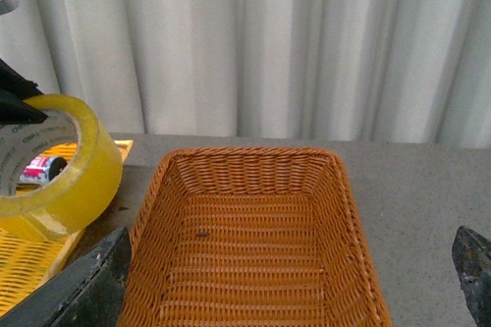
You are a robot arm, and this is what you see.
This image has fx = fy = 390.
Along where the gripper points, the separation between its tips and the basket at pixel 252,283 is 21 cm.
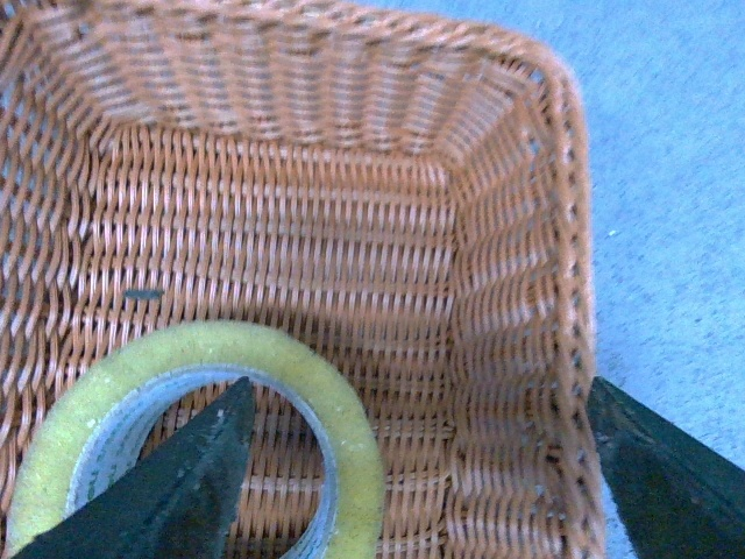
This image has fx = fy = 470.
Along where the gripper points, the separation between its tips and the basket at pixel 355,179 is 15 cm.
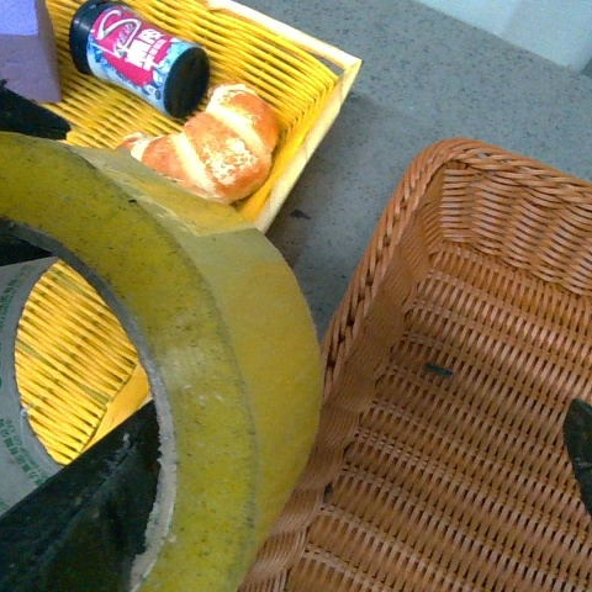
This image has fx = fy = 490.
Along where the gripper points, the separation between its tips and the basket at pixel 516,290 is 19 cm.
